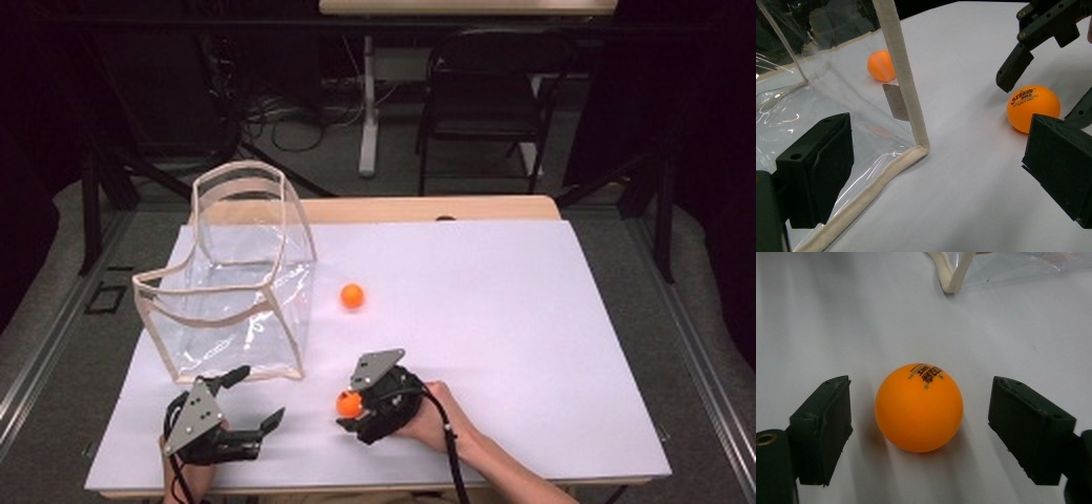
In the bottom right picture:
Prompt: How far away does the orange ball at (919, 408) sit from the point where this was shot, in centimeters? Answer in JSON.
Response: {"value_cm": 9}

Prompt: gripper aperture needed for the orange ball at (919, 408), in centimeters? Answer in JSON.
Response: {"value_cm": 4}

